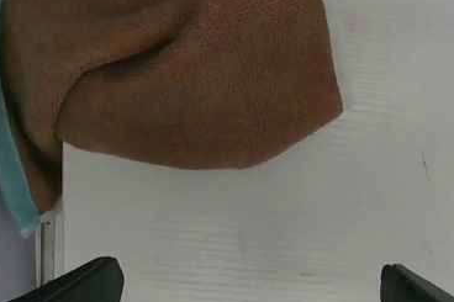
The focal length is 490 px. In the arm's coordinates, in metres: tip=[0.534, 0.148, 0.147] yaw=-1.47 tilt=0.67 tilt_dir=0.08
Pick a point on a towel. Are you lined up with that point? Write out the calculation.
Towel: at (151, 38)
Going straight down, the gripper lands at: (254, 198)
Error right in the picture: about -0.046 m
Error up in the picture: about 0.080 m
Picture right, in the arm's axes = (cos(yaw), sin(yaw)) = (cos(-1.47), sin(-1.47)) = (0.101, -0.995)
Picture up, in the arm's axes = (-sin(yaw), cos(yaw)) = (0.995, 0.101)
Move = error right * picture right + error up * picture up = -0.046 * (0.101, -0.995) + 0.080 * (0.995, 0.101) = (0.075, 0.054) m
Goal = tip + move = (0.534, 0.148) + (0.075, 0.054) = (0.609, 0.202) m
Distance to move = sqrt(0.075^2 + 0.054^2) = 0.092 m
Lined up (within 0.02 m)? 0.092 >= 0.02, so no
